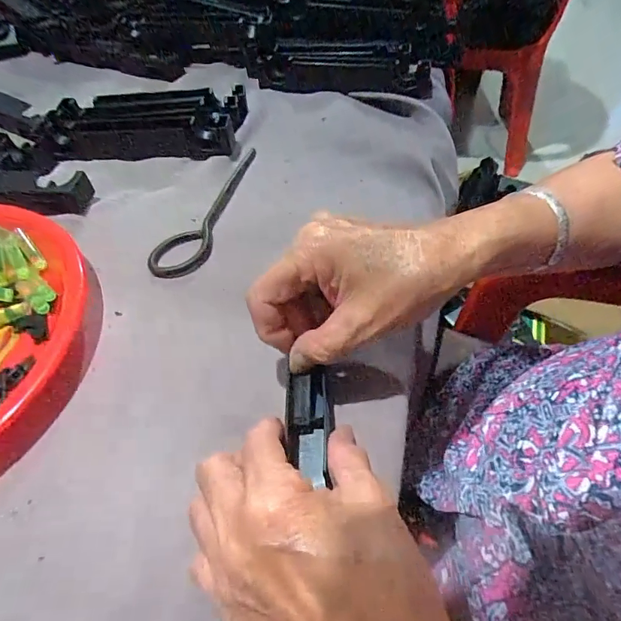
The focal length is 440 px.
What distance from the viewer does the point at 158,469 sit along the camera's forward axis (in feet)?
0.852

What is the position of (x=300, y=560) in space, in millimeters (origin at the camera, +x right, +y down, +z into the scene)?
(-4, 92, 163)

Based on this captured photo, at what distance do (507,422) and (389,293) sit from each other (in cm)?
14.5

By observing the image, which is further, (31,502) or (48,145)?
(48,145)

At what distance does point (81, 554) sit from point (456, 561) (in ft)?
0.699

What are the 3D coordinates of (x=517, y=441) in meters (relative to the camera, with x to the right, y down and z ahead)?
(0.129, 0.082, 0.276)

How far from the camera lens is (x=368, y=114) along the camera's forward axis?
0.480m

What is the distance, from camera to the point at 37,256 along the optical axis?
344mm

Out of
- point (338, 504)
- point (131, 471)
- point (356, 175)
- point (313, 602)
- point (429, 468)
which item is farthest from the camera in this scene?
point (356, 175)

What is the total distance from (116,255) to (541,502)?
34.3 centimetres

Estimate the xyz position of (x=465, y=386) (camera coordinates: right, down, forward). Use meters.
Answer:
(0.134, 0.065, 0.385)

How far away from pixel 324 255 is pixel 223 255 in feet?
0.511

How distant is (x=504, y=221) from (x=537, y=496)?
0.494 feet

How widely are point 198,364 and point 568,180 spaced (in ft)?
0.890

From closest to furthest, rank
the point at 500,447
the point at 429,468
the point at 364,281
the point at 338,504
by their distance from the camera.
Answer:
1. the point at 338,504
2. the point at 364,281
3. the point at 500,447
4. the point at 429,468

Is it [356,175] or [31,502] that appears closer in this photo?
[31,502]

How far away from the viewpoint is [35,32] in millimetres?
588

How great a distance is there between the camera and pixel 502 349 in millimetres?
400

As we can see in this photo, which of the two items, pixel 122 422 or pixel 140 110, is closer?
pixel 122 422

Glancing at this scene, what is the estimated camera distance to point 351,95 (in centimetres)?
51.1

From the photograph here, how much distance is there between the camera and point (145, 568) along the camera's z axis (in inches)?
8.92

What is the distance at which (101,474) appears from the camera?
257 millimetres

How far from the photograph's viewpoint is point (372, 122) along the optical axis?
0.470 metres
